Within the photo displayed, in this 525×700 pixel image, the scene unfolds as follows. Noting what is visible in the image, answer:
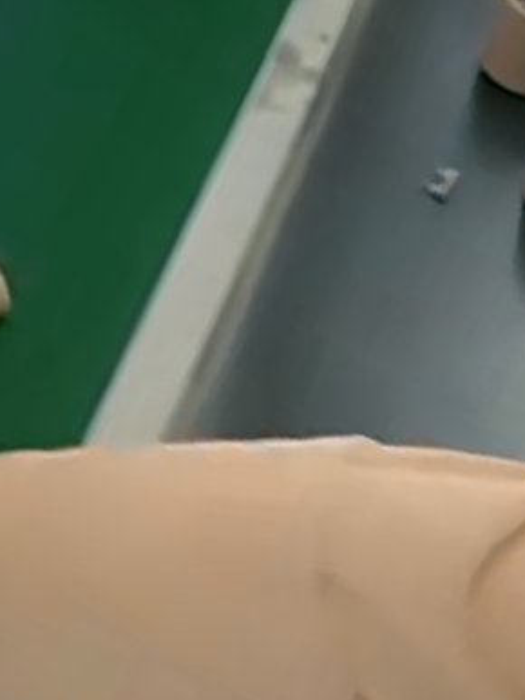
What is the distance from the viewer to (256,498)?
390 millimetres

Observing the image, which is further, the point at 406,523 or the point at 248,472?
the point at 248,472

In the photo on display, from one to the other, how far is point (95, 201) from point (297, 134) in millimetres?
295

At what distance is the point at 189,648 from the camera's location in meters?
0.416

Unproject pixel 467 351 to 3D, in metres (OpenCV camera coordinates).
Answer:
(0.102, 0.001, 0.655)

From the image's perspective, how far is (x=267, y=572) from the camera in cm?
38.9

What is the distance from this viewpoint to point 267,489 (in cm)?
39.0

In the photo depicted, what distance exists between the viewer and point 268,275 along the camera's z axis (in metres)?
0.654

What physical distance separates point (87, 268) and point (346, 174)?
339 mm

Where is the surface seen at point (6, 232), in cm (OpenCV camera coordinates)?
(-18.4, -8.5, 98.4)

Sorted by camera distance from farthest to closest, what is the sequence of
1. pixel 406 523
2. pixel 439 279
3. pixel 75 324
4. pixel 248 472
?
pixel 75 324 > pixel 439 279 > pixel 248 472 > pixel 406 523

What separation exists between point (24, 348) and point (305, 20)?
36.6 cm

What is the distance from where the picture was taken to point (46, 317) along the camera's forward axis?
100.7 cm

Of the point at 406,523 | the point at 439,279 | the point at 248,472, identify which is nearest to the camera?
the point at 406,523

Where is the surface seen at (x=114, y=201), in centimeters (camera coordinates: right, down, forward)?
(-10.5, -10.6, 97.3)

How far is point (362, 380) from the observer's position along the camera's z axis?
0.642 m

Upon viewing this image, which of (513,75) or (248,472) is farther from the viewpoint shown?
(513,75)

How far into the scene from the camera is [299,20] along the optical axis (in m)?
0.771

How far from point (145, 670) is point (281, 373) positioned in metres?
0.226

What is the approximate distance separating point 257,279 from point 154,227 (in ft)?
1.109

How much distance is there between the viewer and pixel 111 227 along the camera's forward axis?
0.982 metres

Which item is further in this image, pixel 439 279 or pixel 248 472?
pixel 439 279

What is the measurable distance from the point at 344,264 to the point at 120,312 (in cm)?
37.8
